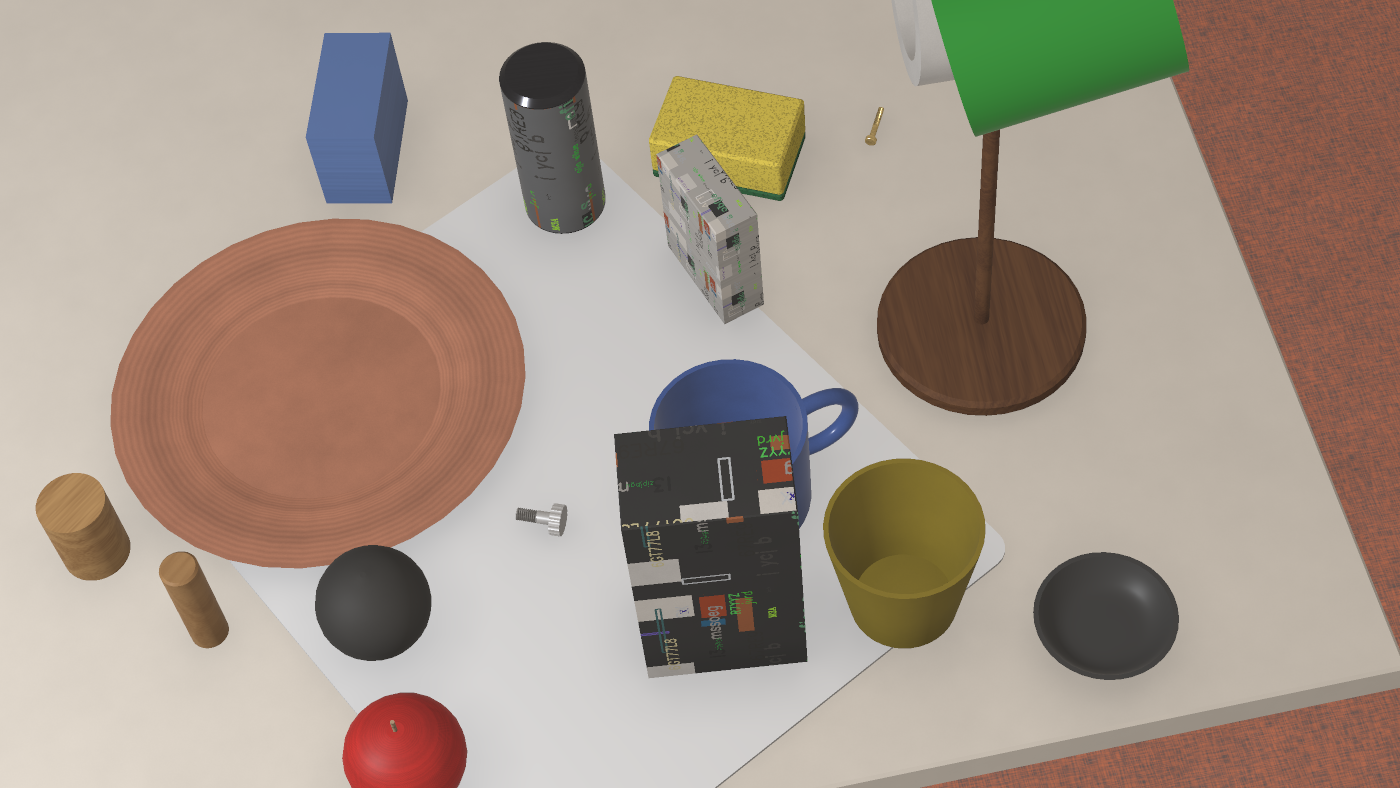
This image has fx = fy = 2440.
[request] Check whether the width of the cylinder at <83, 526> is under 0.068 meters.
[reply] yes
[request] How far is the cup at <904, 548> from the sponge at <735, 132> in meters? Leave out the unit.
[reply] 0.31
[request] What is the length of the cylinder at <83, 526> at its widest or tallest, whichever is longer in meters? Leave out the unit.
[reply] 0.07
